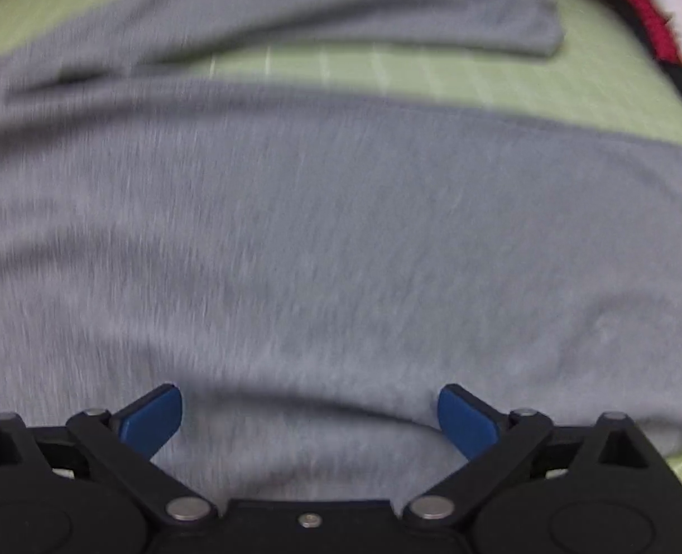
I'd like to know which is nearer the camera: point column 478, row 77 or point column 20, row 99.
Point column 20, row 99
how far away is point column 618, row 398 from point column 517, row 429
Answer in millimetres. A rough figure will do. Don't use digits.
One hundred thirty-two millimetres
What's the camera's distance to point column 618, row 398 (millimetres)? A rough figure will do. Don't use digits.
One hundred sixty-five millimetres
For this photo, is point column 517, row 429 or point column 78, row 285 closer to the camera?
Point column 517, row 429
